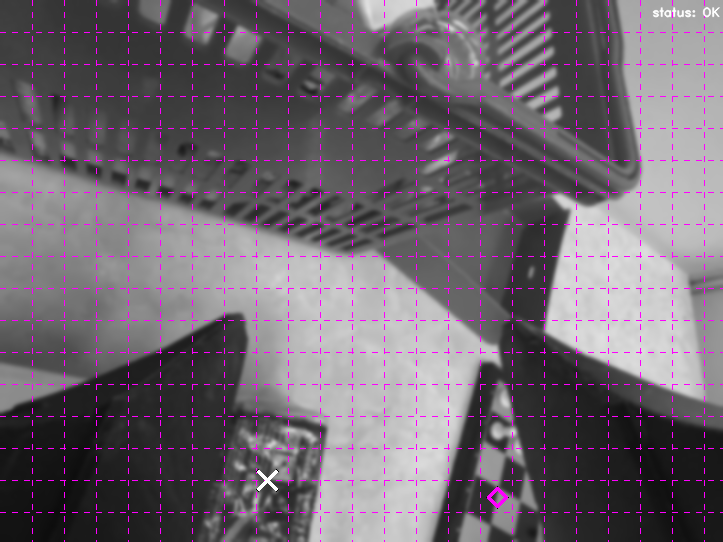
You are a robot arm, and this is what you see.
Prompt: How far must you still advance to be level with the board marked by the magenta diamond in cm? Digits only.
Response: 2.2

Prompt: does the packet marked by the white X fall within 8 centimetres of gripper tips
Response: No.

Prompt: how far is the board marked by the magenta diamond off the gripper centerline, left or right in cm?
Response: 12.0 to the right

